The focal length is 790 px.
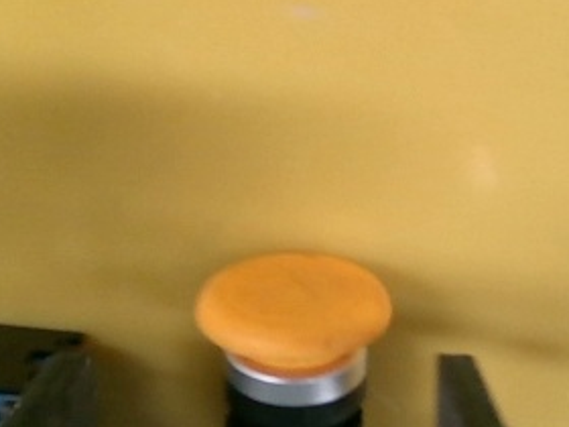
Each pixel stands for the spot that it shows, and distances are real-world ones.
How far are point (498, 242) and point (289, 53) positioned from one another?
0.06 meters

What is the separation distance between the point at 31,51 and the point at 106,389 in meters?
0.08

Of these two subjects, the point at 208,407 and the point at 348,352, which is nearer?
the point at 348,352

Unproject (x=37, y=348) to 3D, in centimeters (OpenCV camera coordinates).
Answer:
(-5.4, 2.9, 17.9)

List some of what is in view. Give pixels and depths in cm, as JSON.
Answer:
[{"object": "orange-capped black-bodied button", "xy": [287, 413], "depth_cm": 15.4}]

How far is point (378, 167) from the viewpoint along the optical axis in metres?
0.18

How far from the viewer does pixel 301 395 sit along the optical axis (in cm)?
15.3

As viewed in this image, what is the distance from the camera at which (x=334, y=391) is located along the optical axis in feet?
0.51

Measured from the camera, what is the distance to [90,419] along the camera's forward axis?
0.16 m

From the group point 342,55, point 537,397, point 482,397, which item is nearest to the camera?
point 482,397

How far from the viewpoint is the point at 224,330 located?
151 mm

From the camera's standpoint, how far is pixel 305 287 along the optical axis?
163 millimetres

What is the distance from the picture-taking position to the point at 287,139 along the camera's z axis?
0.17 meters

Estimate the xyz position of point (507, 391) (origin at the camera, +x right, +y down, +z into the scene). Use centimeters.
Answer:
(5.3, 4.2, 19.1)

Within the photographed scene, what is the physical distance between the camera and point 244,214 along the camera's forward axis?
7.11 inches

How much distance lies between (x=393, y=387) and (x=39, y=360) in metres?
0.08

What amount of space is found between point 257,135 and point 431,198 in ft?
0.14

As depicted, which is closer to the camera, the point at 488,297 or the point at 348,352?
the point at 348,352
